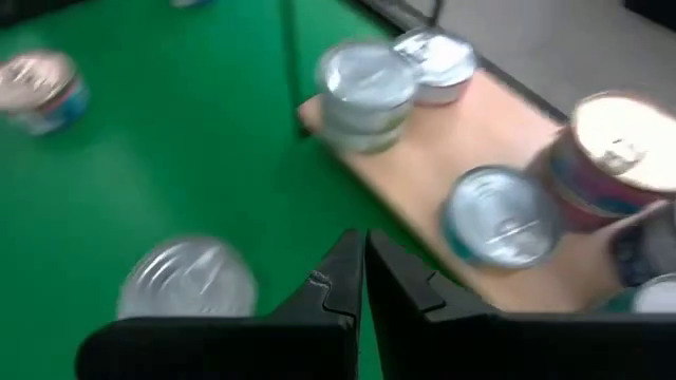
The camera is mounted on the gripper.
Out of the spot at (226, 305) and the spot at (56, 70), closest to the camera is the spot at (226, 305).
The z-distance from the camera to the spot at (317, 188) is 355 mm.
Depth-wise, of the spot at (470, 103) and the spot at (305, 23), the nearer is the spot at (470, 103).
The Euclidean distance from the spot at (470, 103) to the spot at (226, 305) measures 299 mm.
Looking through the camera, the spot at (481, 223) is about 255 mm away.
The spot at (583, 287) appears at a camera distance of 265 mm.
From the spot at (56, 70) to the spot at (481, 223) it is 453 mm.
